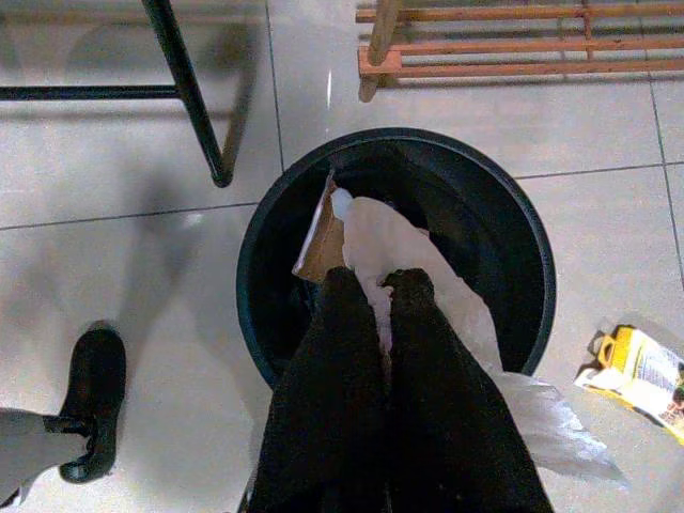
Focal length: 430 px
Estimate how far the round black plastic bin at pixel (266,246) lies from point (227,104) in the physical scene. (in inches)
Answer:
Straight line: 12.3 in.
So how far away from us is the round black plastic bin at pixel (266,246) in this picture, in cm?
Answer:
36.4 cm, roughly.
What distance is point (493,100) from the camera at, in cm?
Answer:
Around 60.3 cm.
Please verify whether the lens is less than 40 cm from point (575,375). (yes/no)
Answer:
No.
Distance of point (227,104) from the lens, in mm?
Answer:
About 587 mm.
